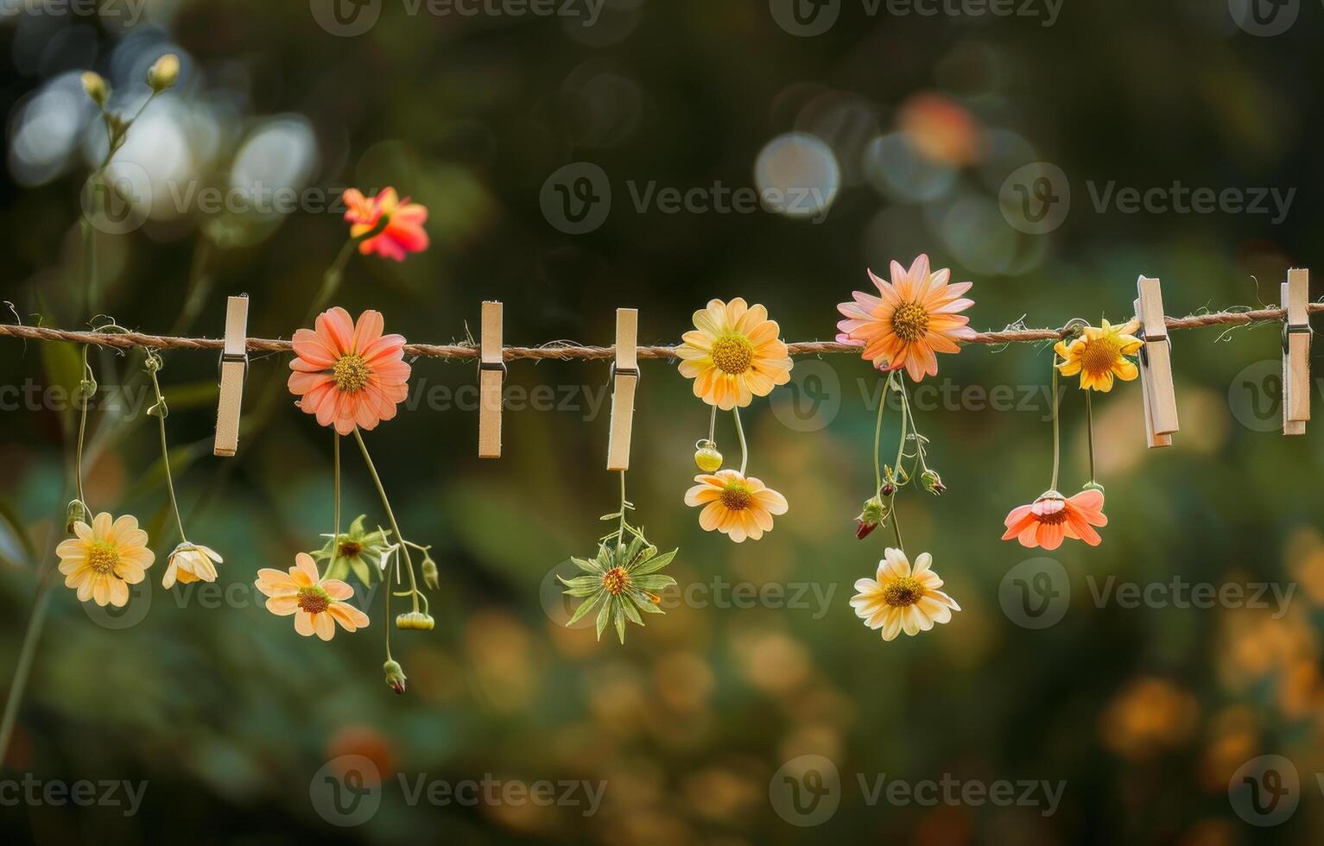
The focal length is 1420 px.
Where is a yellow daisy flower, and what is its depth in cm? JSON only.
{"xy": [902, 596], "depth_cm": 64.9}
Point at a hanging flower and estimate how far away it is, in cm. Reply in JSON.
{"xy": [907, 319], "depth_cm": 61.0}
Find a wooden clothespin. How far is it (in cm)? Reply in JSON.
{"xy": [1156, 366], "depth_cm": 61.1}
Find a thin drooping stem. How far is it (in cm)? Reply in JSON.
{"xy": [391, 516], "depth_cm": 57.4}
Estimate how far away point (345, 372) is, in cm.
60.4
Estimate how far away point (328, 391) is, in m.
0.604
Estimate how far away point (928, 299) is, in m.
0.607
